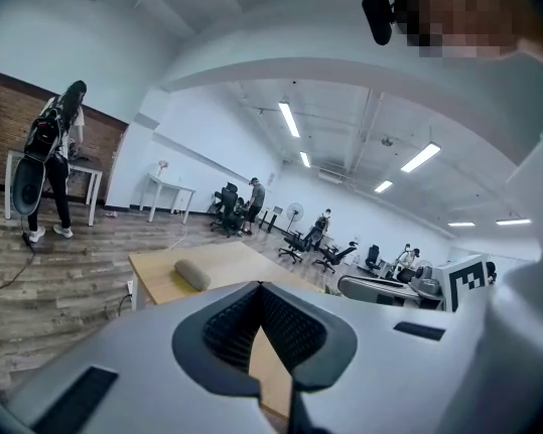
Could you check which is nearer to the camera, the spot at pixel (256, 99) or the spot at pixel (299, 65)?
spot at pixel (299, 65)
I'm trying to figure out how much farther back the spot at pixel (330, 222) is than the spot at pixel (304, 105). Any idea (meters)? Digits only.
2.96
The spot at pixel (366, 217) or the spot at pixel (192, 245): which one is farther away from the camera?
spot at pixel (366, 217)
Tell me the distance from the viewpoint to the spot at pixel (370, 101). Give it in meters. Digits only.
1.99
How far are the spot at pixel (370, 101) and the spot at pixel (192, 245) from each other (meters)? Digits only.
3.91
